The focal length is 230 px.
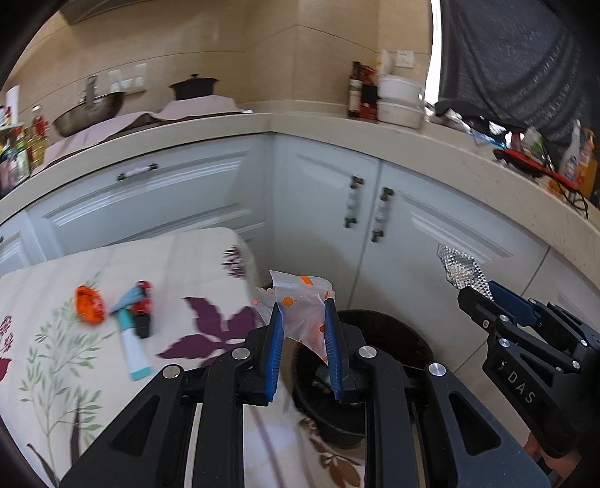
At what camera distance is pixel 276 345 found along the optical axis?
0.086 metres

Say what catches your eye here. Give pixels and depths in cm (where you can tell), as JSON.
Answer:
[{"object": "teal-and-white tube", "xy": [129, 330], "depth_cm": 18.2}, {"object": "flowered bench", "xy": [75, 357]}]

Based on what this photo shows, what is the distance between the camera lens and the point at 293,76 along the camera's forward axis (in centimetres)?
62.5

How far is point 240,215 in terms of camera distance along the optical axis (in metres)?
0.741

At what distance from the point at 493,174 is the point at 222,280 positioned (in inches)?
15.13

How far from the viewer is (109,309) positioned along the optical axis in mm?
207

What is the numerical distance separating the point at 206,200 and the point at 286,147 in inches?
11.22

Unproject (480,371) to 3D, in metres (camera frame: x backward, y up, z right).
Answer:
(-0.318, -0.244, 0.363)

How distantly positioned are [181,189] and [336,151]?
431 millimetres

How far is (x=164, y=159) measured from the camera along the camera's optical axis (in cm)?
48.9

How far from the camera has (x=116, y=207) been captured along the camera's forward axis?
0.458 meters

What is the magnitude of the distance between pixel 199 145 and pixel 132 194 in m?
0.229

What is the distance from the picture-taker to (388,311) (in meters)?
0.509

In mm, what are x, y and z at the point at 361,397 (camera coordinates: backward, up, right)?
(-64, -49, 20)

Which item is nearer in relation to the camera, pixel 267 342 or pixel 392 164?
pixel 267 342

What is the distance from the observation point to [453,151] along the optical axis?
25.2cm

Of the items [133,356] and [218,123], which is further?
[218,123]

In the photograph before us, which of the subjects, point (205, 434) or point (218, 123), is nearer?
point (205, 434)
